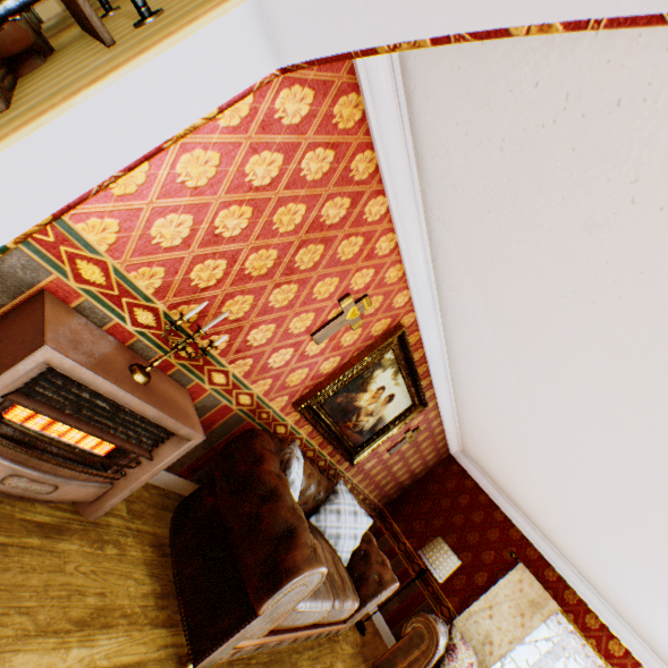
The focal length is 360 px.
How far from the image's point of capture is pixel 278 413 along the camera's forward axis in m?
3.64

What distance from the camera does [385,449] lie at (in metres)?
5.61

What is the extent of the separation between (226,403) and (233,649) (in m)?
1.70

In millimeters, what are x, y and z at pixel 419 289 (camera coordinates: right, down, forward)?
(835, -431, 3560)

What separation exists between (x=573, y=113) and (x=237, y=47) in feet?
4.22

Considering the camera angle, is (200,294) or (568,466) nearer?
(200,294)

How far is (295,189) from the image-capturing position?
234 centimetres

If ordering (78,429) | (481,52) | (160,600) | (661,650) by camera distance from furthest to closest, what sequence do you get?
(661,650)
(160,600)
(78,429)
(481,52)

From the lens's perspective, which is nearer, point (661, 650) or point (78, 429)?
point (78, 429)

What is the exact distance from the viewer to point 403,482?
704 centimetres

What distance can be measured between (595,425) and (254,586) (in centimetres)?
264

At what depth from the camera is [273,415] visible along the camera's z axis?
3.63 metres

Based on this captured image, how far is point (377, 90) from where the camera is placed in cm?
218

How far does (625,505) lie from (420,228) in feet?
9.55

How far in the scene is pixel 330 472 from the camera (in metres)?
5.08

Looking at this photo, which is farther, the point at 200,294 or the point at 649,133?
the point at 200,294

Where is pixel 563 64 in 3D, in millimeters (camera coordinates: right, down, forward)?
(856, -1006, 1365)

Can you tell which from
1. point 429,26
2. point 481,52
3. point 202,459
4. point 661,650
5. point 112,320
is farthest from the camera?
point 661,650

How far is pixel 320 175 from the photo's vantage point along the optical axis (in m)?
2.37

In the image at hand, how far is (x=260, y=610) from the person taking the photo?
86.2 inches

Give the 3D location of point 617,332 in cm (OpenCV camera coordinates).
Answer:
(153, 0, 195)

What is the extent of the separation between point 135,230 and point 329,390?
2.37 meters

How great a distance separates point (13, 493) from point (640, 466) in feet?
13.0
